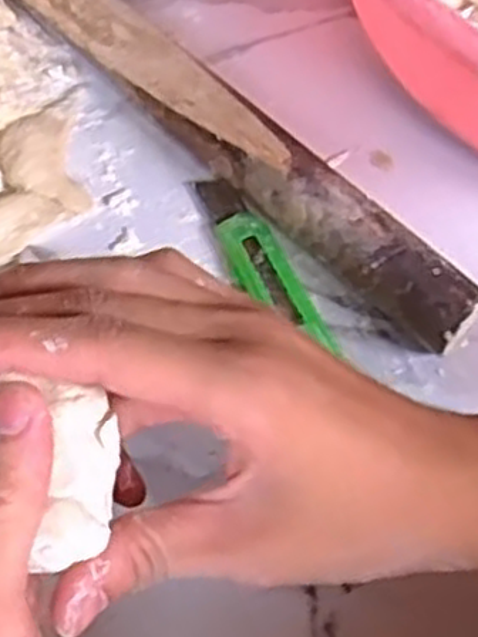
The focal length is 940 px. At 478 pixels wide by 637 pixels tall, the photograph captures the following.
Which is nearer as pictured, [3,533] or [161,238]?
[3,533]

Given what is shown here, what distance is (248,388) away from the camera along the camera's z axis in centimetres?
25.0

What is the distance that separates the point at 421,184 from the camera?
18.52 inches

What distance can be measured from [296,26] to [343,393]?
0.308 meters

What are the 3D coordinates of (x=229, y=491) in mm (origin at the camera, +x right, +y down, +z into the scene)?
(-3, 49, 273)

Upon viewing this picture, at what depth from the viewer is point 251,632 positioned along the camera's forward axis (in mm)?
367

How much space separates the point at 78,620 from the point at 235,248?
225 millimetres

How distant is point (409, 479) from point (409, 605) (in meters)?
0.121

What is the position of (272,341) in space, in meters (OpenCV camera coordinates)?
(0.009, 0.006, 0.263)

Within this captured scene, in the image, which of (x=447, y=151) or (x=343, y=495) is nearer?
(x=343, y=495)

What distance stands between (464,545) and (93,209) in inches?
9.52

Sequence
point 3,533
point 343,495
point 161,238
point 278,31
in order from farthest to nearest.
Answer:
point 278,31, point 161,238, point 343,495, point 3,533

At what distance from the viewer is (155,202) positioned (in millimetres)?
454

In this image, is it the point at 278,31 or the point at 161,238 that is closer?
the point at 161,238

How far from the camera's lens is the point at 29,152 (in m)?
0.447

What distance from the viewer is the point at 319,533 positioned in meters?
0.266

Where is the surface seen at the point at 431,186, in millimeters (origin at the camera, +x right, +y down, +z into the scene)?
(95, -66, 469)

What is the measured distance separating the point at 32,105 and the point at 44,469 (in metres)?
0.279

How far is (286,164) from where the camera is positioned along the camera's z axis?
0.427m

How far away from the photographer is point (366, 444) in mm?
272

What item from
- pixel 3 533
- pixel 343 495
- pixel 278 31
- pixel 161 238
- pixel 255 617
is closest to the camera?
pixel 3 533

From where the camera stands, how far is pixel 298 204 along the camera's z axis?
0.423 m
